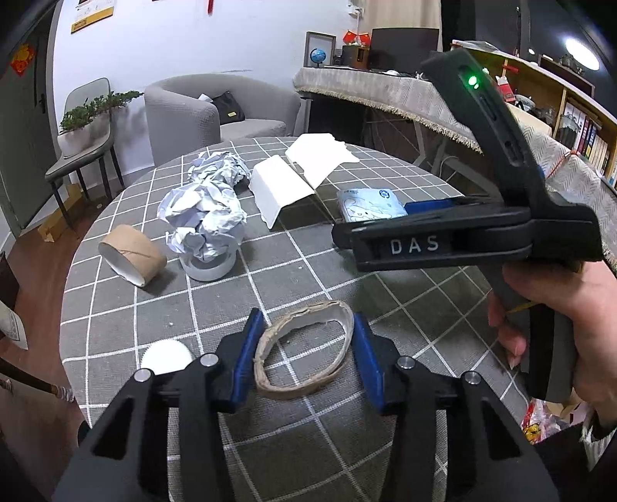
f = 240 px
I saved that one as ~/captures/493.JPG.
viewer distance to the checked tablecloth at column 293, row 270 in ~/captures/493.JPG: 0.16 m
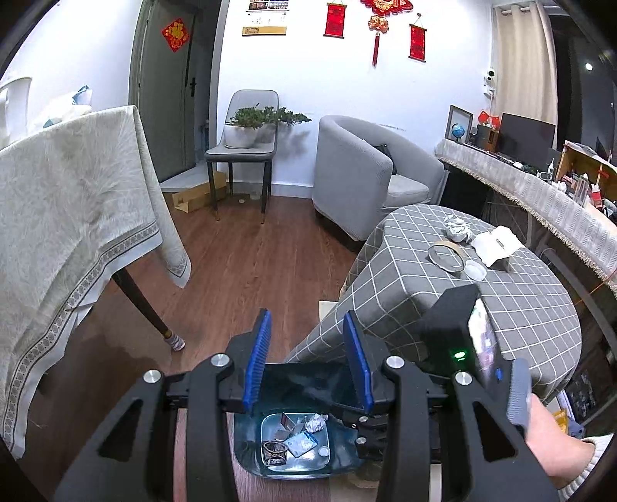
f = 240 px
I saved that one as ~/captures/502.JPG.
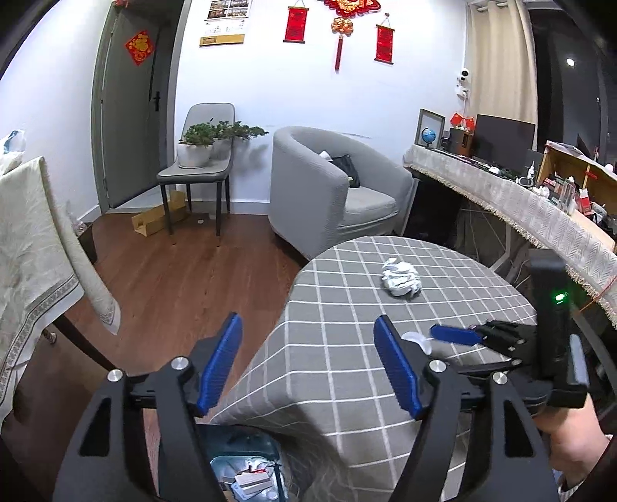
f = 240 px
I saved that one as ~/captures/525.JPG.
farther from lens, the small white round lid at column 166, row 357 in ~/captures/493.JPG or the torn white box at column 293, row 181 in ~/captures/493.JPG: The torn white box
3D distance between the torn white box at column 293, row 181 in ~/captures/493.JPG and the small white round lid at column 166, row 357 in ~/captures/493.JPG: 0.15 m
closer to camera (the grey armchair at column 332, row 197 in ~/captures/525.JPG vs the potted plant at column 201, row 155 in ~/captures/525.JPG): The grey armchair
